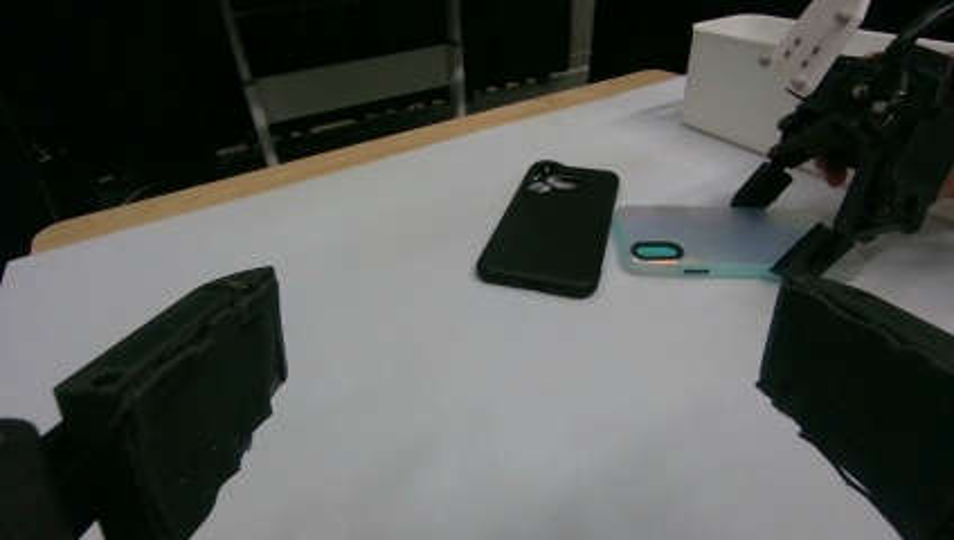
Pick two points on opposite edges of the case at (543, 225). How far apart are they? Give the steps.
Real size ~ 7.5 cm
Endpoints: (502, 217), (606, 238)
Size in pixels = sqrt((606 - 502)**2 + (238 - 217)**2) = 106 px
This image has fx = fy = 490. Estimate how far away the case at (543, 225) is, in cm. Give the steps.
Depth = focal length * real size / size in pixels = 490 * 7.5 / 106 = 34.7 cm
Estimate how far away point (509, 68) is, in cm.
252.6
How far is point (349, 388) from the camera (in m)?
0.25
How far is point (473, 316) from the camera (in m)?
0.29
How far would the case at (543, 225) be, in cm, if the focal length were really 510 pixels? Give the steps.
Depth = focal length * real size / size in pixels = 510 * 7.5 / 106 = 36.1 cm
